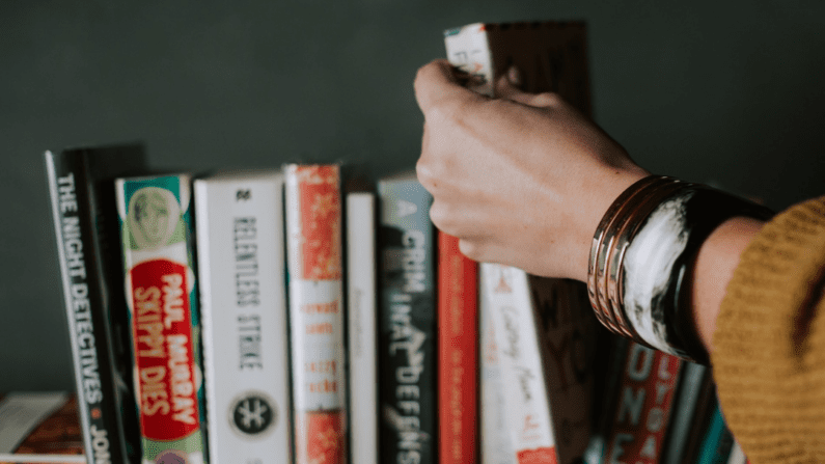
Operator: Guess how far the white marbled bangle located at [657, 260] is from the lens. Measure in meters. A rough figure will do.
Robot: 0.27
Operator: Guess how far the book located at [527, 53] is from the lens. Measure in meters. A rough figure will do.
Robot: 0.36
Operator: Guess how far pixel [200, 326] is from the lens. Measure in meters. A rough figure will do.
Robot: 0.40
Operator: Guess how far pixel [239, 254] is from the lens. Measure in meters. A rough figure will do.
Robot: 0.39
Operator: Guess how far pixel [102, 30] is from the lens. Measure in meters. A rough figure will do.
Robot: 0.51
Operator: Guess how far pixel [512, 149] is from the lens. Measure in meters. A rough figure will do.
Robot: 0.30
